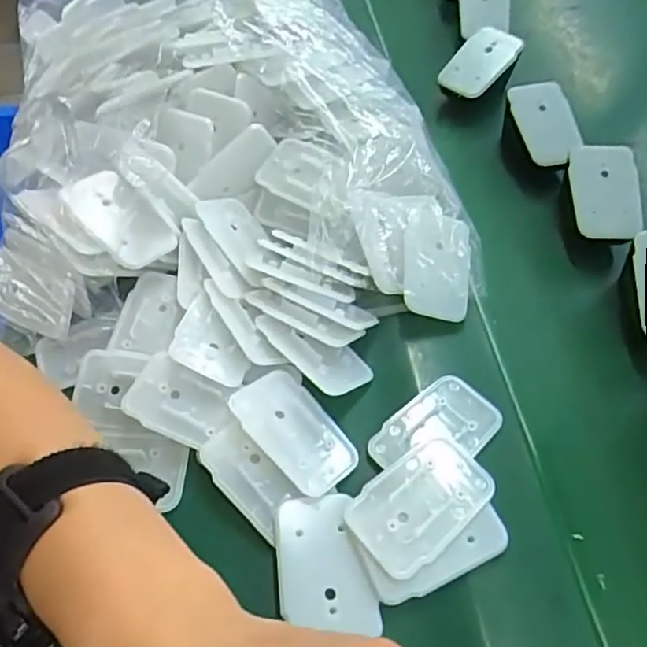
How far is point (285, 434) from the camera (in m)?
0.309
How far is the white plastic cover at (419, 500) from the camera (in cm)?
28.7
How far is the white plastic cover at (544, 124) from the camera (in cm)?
42.0
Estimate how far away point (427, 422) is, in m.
0.308
